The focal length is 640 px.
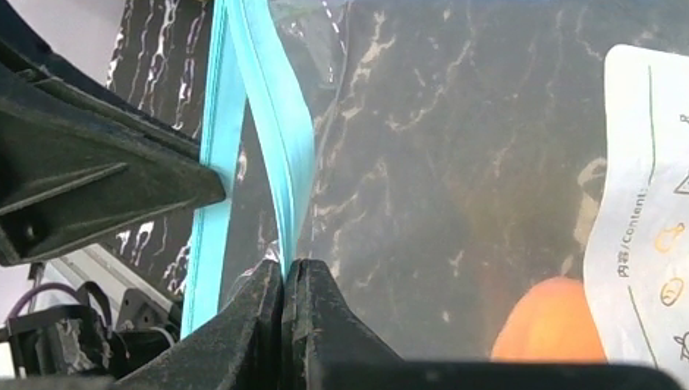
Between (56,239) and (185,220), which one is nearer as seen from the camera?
(56,239)

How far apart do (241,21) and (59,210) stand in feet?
0.37

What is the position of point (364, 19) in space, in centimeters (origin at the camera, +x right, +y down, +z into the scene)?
(0.6, -5.3, 19.5)

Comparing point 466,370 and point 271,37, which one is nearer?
point 466,370

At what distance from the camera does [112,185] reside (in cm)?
22.7

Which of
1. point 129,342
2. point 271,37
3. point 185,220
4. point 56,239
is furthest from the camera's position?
point 185,220

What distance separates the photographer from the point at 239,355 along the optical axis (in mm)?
89

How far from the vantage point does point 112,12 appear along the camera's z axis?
72.6 centimetres

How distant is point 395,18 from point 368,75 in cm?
2.2

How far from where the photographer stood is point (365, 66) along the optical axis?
0.634ft

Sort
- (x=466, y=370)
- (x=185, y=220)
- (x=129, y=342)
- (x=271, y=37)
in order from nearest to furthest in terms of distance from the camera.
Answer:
(x=466, y=370), (x=271, y=37), (x=129, y=342), (x=185, y=220)

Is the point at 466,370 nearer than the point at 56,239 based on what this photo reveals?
Yes

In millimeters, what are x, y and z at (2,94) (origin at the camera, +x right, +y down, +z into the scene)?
(-109, -32, 198)

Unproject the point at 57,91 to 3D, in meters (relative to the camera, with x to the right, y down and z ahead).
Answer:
(-0.100, -0.036, 0.218)

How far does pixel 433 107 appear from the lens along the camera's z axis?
202mm

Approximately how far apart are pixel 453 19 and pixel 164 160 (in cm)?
10.9

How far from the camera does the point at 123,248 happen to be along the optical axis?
0.66m

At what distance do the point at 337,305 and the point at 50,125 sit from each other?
14.2 cm

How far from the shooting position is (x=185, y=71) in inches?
24.23

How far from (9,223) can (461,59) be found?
166mm

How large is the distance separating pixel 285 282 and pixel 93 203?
12.7 centimetres

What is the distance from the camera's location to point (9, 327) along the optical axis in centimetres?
46.3

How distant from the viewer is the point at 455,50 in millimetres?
208
